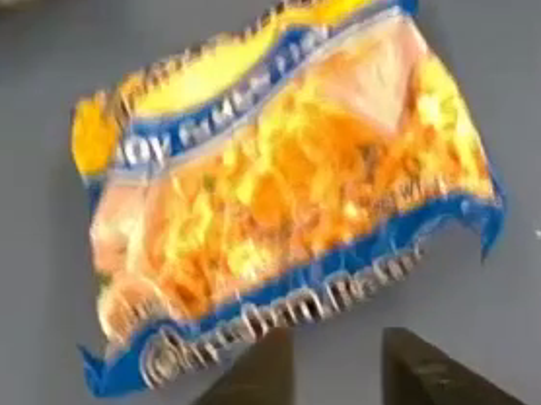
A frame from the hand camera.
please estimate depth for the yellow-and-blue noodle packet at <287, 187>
Maybe 15.6 cm.
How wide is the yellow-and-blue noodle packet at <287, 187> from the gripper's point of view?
Something like 10.3 cm.
